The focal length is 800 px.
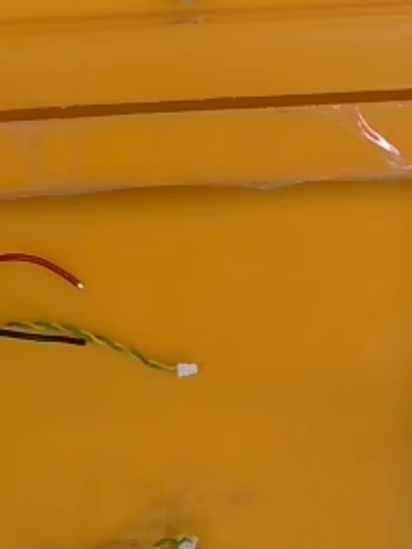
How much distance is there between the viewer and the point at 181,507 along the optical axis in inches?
10.23

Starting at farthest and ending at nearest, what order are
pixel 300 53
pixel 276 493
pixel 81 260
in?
pixel 276 493, pixel 81 260, pixel 300 53

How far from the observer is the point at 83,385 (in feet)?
0.803

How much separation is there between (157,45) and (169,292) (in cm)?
9.5

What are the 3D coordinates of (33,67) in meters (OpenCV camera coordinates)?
(-0.035, -0.042, 0.158)

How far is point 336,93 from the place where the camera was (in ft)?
0.545

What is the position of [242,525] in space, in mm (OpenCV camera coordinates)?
(12, 83, 264)

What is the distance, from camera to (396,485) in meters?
0.266

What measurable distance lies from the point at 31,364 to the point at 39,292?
0.024m

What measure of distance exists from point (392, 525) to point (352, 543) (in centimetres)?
1.5

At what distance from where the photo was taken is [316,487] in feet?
0.862

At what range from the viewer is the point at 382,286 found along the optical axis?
0.247 metres

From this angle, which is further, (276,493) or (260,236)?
(276,493)

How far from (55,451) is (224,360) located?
61mm

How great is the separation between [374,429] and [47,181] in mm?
146

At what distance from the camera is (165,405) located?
249mm

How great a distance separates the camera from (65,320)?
238 mm

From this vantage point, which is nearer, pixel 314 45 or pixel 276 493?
pixel 314 45

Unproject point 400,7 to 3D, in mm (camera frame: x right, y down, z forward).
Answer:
(53, -73, 224)

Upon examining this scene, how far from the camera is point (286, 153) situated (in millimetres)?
167

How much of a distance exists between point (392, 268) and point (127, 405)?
0.091 metres

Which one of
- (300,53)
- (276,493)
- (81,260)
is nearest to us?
(300,53)

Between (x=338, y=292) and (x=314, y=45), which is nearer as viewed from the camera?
(x=314, y=45)
